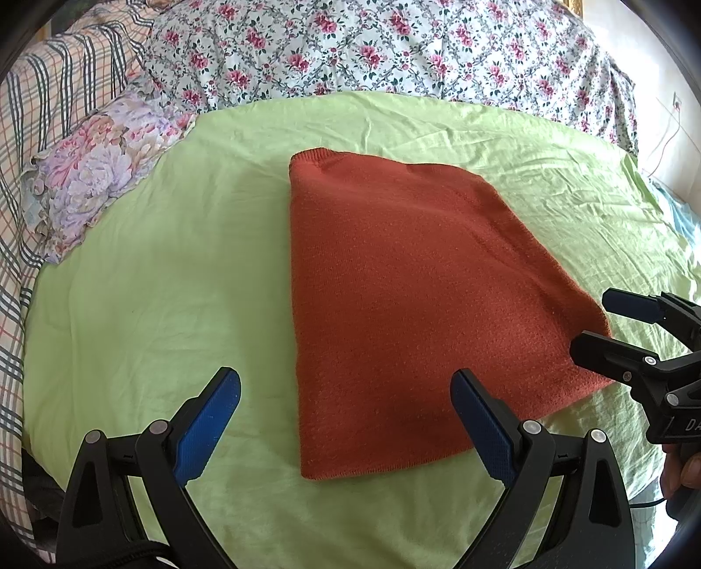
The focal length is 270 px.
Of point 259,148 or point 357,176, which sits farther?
point 259,148

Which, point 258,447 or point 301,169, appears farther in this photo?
point 301,169

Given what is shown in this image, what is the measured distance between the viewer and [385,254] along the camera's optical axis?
20.4 centimetres

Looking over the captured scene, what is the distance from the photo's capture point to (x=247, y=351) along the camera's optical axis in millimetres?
200

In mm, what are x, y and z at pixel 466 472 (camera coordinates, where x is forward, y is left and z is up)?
(134, -78, -116)

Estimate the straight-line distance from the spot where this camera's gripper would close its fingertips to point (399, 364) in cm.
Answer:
4.6

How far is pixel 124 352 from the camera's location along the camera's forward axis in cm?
19.8

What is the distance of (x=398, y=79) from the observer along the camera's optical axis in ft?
1.46

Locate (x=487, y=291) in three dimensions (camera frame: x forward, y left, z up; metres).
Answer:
(0.185, -0.107, 0.002)

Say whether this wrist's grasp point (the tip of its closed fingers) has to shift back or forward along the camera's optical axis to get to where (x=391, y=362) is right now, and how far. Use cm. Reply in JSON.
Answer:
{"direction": "forward", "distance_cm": 3.1}

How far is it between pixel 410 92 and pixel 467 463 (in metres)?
0.65

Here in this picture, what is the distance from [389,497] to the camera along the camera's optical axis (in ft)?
0.43

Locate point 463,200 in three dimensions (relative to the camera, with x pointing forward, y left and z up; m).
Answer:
(0.261, -0.128, 0.102)

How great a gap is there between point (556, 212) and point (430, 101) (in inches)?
14.58

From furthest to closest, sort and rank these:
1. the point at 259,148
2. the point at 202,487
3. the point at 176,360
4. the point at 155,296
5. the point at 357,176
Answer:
the point at 259,148 > the point at 357,176 > the point at 155,296 > the point at 176,360 > the point at 202,487

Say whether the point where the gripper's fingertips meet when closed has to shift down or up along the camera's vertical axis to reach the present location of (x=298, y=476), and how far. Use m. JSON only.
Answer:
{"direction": "down", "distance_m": 0.082}

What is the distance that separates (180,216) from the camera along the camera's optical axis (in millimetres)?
319

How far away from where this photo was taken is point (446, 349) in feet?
0.54

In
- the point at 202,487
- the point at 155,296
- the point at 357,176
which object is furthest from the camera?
the point at 357,176

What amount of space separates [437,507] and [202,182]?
0.49m

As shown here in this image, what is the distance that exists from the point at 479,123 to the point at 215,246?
21.41 inches

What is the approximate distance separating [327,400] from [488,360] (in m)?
0.11

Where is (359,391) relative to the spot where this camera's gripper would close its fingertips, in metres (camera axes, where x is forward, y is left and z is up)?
(0.024, -0.009, -0.024)

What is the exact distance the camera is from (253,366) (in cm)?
19.3

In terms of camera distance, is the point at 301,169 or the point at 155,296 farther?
the point at 301,169

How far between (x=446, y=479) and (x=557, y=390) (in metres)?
0.10

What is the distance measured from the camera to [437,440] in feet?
0.46
